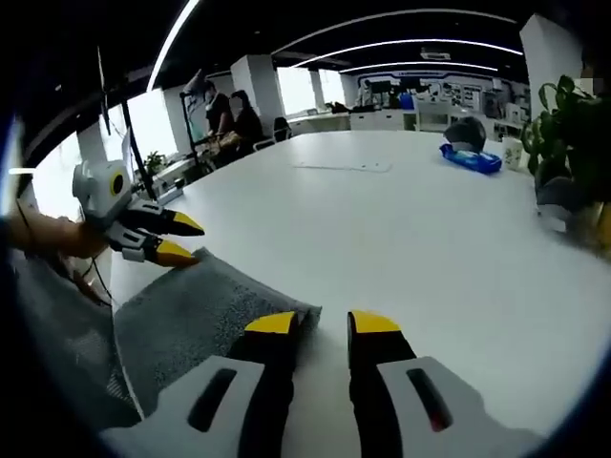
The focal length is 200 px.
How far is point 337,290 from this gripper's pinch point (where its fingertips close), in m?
0.058

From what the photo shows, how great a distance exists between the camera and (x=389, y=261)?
7.91 inches

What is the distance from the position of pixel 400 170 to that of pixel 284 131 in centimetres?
303.2

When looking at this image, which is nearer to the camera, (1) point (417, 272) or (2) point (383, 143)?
(1) point (417, 272)

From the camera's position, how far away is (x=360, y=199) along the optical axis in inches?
12.93

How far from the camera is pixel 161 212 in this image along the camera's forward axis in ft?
0.712

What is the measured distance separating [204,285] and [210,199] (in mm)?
377

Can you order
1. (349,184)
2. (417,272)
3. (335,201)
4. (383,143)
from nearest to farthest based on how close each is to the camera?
(417,272)
(335,201)
(349,184)
(383,143)

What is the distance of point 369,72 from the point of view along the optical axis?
524.4cm

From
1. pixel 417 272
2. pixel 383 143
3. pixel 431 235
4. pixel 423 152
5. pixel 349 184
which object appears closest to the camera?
pixel 417 272

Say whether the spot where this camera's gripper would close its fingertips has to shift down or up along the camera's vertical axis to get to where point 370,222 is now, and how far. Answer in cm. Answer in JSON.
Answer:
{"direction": "up", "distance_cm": 5.4}

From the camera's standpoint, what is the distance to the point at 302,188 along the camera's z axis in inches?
16.37

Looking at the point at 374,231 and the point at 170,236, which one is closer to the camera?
the point at 374,231

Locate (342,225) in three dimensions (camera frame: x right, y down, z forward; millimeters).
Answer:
(34, 5, 274)

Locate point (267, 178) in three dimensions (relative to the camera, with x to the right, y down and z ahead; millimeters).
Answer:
(-133, -115, 521)

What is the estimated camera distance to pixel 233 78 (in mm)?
3480

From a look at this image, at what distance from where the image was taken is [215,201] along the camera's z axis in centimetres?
46.3

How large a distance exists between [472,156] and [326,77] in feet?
22.145

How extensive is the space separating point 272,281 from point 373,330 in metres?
0.146

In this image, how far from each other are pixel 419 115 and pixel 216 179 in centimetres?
248.1

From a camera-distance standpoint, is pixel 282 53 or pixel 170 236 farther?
pixel 282 53

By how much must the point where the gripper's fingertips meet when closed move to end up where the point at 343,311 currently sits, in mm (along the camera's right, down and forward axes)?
(11, 23, 35)

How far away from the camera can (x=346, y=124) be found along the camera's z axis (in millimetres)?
2828

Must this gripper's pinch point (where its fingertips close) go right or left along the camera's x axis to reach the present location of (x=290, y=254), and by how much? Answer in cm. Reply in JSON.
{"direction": "left", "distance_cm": 4.4}

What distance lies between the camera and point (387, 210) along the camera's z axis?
0.285 metres

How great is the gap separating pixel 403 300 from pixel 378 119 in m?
2.688

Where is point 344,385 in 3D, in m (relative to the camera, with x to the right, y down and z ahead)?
(0.019, 0.115, 0.106)
